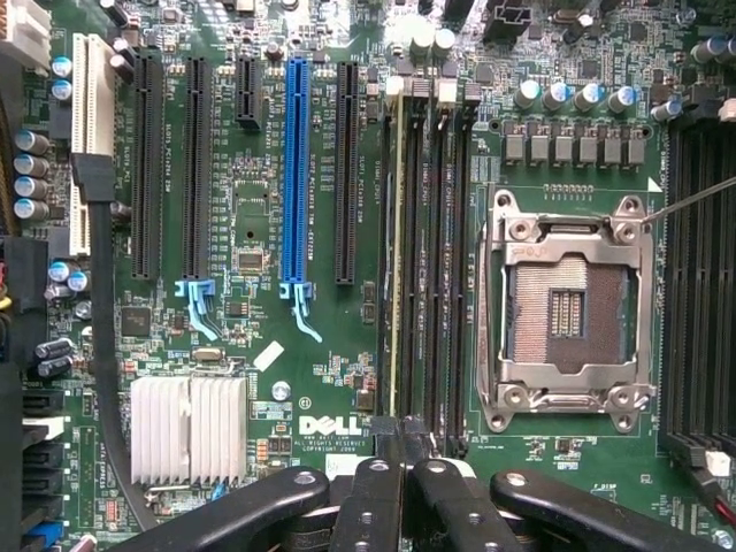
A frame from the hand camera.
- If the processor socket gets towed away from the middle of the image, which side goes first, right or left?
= right
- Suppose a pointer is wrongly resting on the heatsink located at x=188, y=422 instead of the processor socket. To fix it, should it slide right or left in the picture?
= right
